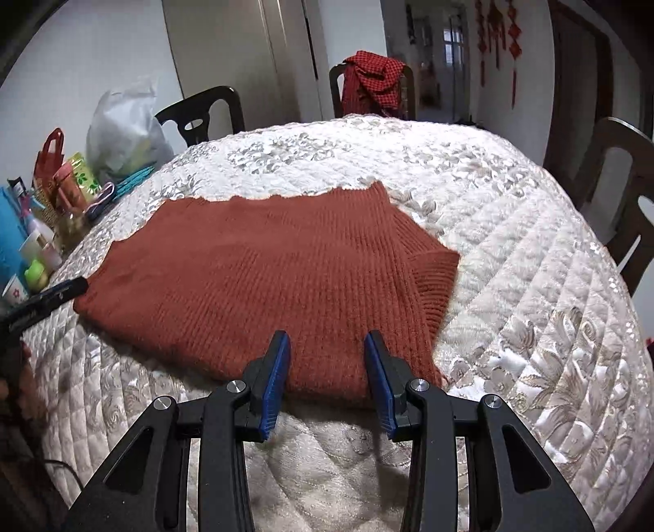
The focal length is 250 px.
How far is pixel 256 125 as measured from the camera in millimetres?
1018

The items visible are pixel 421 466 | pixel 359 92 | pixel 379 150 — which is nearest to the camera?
pixel 421 466

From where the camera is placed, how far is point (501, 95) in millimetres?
1614

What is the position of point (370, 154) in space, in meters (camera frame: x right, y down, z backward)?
(0.070, -0.184, -0.349)

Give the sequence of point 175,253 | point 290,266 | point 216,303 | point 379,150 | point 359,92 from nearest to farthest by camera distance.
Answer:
1. point 216,303
2. point 290,266
3. point 175,253
4. point 379,150
5. point 359,92

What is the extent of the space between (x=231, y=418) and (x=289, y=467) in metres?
0.068

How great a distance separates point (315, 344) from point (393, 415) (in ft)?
0.230

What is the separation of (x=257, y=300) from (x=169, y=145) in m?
0.919

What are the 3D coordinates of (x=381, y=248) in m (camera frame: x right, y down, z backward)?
(0.041, -0.020, -0.180)

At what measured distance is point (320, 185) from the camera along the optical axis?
0.291 m

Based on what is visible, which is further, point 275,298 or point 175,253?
point 175,253

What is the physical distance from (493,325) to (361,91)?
3.790 ft

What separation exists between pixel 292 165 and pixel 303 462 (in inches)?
14.30

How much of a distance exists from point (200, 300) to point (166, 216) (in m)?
0.192

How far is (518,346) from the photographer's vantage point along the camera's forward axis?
12.2 centimetres

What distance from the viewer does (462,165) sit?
0.301m

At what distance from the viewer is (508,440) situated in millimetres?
50

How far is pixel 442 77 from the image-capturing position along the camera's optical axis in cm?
252.6

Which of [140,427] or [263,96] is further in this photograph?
[263,96]

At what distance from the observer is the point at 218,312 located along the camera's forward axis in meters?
0.153

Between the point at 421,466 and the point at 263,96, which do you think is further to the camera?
the point at 263,96

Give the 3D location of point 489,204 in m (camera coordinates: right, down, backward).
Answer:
(0.183, -0.078, -0.229)

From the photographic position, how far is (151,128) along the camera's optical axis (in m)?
0.611
